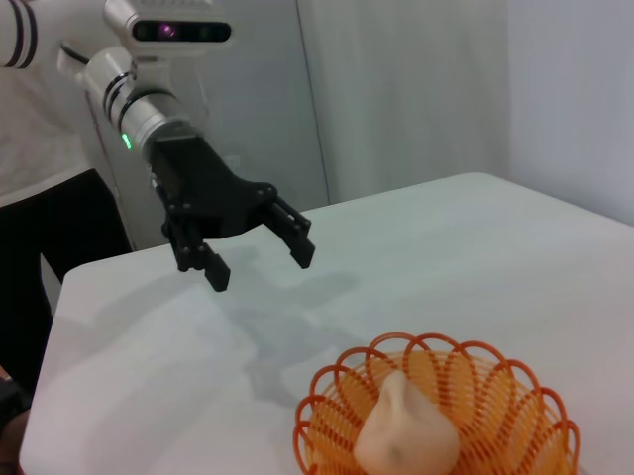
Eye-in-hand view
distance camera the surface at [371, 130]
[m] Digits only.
1.550

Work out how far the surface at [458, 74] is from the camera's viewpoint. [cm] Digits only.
108.8

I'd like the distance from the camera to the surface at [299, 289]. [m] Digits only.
0.628

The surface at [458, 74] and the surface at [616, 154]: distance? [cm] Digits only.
46.6

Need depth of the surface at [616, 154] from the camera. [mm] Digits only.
677

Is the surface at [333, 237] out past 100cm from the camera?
No

